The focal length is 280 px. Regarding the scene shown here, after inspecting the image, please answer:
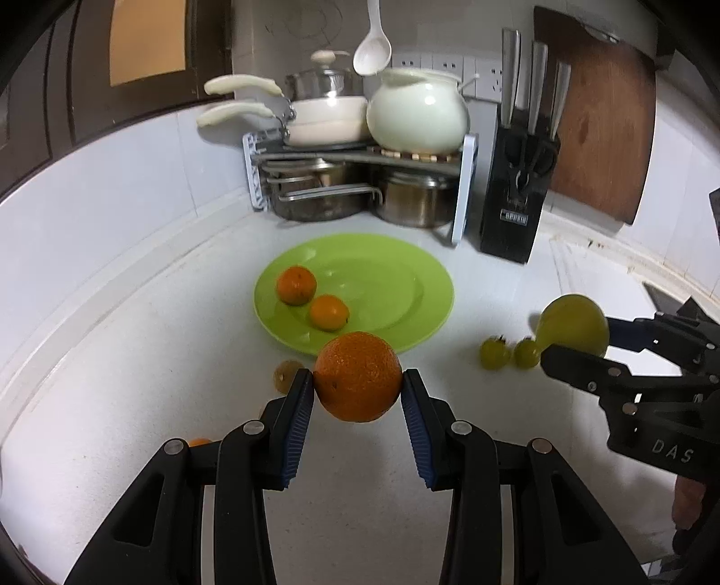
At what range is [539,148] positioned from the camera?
0.790ft

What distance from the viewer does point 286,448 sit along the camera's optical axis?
71 mm

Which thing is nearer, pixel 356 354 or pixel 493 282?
pixel 356 354

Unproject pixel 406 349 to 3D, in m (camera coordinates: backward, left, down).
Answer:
(-0.230, -0.042, 0.038)

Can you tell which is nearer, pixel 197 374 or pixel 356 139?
pixel 197 374

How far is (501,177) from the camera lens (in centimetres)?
31.5

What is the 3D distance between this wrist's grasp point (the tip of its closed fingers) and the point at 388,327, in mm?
138

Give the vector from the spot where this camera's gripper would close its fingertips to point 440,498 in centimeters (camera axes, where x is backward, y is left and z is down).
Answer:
(-1.8, -5.7, 9.7)

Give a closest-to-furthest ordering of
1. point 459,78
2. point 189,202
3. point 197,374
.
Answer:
point 197,374
point 459,78
point 189,202

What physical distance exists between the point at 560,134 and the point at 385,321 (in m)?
0.466

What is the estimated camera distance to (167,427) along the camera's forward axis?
7.20 inches

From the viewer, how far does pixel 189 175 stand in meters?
0.374

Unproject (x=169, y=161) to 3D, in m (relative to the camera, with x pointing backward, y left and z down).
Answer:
(-0.328, 0.304, -0.233)

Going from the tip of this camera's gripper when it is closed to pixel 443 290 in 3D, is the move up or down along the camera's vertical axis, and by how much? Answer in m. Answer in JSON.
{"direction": "up", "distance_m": 0.051}

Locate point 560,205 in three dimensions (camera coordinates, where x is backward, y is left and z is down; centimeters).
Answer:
(-42.7, -41.4, -20.3)

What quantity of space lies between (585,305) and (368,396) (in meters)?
0.132

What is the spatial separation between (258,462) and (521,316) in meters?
0.311

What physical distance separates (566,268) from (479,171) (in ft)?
0.862

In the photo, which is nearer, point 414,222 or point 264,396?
point 264,396

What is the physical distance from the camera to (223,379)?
0.227 meters

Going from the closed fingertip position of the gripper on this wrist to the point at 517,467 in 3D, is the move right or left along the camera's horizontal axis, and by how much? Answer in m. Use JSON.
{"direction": "right", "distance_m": 0.047}

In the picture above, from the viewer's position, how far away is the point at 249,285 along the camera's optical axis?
33.5cm

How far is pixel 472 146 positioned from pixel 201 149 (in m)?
0.431

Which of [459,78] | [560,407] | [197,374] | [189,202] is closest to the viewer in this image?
[560,407]

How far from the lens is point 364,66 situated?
13.05 inches

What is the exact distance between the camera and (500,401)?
20.4 centimetres

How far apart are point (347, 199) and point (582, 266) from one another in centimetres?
44.3
